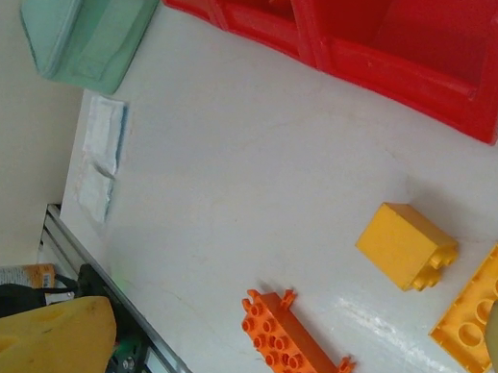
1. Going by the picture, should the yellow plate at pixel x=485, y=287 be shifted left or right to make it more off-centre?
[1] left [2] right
2
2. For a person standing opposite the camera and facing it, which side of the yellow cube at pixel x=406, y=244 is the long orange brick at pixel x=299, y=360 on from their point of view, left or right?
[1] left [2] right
2
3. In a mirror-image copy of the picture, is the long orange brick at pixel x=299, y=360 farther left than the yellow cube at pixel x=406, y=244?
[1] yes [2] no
2
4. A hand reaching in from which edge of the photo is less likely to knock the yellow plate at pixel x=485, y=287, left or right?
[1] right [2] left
2
